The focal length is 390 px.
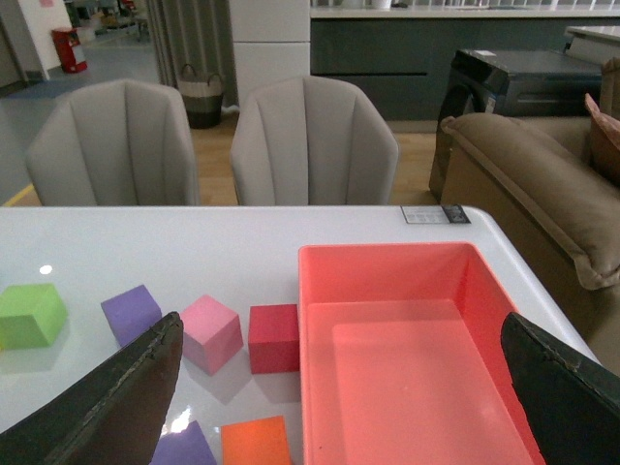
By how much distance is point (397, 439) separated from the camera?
0.421 metres

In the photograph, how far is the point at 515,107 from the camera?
1.648m

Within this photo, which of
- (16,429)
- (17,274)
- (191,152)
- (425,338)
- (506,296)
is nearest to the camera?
(16,429)

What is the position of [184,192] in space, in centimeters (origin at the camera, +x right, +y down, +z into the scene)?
(-35.6, -12.7, 109.1)

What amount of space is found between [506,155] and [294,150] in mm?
703

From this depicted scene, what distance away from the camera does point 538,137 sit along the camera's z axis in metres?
1.330

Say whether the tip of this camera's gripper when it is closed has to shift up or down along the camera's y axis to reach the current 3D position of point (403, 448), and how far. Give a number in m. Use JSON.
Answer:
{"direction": "down", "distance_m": 0.205}

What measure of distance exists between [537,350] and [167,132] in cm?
110.3

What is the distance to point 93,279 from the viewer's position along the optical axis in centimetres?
64.1

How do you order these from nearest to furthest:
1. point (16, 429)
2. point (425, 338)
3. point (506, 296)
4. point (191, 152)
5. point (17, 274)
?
point (16, 429) < point (506, 296) < point (425, 338) < point (17, 274) < point (191, 152)

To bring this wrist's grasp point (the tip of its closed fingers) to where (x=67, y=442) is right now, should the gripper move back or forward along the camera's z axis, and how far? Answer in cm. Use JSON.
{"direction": "back", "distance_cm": 4.1}

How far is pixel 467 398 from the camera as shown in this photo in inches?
18.26

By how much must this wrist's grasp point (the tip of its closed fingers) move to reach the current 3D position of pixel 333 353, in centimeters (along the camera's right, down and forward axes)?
(2.3, 13.2, 41.3)

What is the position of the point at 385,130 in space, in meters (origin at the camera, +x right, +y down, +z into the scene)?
(0.211, -0.302, 1.088)

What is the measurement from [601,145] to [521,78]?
20.95 inches

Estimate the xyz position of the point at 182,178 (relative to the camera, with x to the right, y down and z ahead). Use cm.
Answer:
(-35.7, -16.4, 107.7)

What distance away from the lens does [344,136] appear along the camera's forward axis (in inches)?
44.28

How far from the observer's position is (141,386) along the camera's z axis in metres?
0.079

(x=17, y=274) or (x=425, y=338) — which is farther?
(x=17, y=274)

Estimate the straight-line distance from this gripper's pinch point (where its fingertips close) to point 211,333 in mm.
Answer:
395

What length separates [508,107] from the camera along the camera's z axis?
1.644 meters

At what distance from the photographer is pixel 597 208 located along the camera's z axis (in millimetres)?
931

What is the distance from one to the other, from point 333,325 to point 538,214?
31.49 inches

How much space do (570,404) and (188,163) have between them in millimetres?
1080

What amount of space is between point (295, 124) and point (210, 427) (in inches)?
33.70

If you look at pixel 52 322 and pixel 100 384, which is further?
pixel 52 322

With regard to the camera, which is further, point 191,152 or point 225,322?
point 191,152
